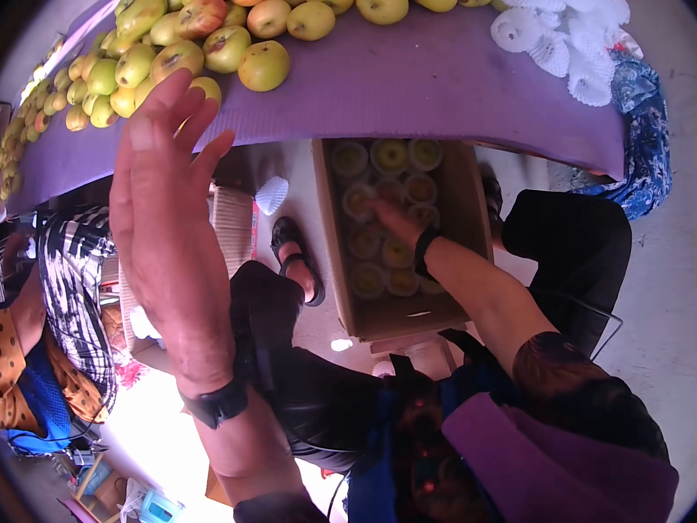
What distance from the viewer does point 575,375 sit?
139 millimetres

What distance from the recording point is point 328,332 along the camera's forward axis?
0.719m

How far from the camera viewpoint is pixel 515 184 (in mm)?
679

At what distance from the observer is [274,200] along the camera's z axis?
65.8cm

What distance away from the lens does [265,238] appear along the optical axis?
69.4 centimetres

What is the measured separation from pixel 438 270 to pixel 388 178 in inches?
11.77

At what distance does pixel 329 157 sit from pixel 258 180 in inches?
9.61

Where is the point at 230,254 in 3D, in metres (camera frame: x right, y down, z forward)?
(-0.228, -0.013, 0.483)

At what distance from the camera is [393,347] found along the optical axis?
0.693 metres

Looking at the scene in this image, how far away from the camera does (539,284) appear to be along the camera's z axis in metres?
0.335

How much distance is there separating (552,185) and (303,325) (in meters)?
0.894

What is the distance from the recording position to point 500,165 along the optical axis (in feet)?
2.240

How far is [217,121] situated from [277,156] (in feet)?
1.492

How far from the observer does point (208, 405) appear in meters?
0.141

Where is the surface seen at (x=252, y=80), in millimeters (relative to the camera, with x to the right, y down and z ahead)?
(-106, -193, 225)

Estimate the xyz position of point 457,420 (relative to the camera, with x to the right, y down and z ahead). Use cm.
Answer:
(8.1, 12.1, 16.4)
